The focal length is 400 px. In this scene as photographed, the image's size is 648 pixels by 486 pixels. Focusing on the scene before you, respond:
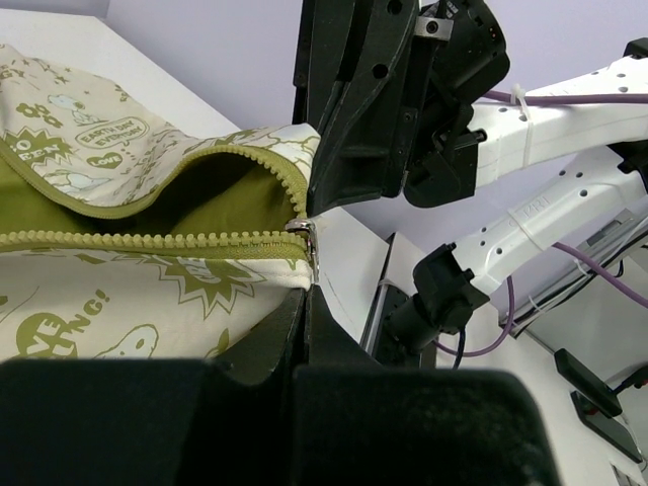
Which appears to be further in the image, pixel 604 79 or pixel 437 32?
pixel 604 79

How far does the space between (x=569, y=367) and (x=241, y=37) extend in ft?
3.014

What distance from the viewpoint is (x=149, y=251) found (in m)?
0.138

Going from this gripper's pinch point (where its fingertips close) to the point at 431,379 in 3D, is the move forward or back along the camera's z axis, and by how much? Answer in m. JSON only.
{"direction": "back", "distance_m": 0.116}

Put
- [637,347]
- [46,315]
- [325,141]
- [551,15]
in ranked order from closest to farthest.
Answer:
[46,315] < [325,141] < [551,15] < [637,347]

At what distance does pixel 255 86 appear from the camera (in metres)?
0.728

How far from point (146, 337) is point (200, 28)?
2.377ft

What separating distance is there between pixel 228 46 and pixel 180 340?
702 mm

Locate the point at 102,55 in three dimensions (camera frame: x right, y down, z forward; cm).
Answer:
(-35.5, -30.8, 63.4)

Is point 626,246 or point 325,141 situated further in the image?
point 626,246

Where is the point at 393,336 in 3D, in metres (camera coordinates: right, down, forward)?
(0.098, 0.126, 0.549)

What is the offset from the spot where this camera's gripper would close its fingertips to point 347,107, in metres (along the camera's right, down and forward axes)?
(0.018, -0.081, 0.033)

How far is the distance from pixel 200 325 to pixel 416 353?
1.551 ft

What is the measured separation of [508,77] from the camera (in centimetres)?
62.0

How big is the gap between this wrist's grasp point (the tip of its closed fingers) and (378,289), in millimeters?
512

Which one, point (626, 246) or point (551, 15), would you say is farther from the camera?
point (626, 246)

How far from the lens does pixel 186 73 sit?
0.746m

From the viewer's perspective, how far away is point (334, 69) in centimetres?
19.4

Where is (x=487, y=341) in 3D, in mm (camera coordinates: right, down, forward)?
(307, 179, 734)

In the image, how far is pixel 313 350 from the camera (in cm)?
8.5

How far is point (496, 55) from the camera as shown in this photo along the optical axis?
26.9 cm

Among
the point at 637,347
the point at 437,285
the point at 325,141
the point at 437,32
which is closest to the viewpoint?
the point at 325,141

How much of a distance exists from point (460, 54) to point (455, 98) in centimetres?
3.3

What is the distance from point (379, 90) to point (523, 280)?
0.739 m

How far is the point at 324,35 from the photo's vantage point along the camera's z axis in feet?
0.647

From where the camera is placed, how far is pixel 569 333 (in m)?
0.927

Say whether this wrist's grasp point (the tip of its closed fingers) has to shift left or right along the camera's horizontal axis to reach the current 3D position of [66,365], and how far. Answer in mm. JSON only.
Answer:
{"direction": "left", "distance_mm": 16}
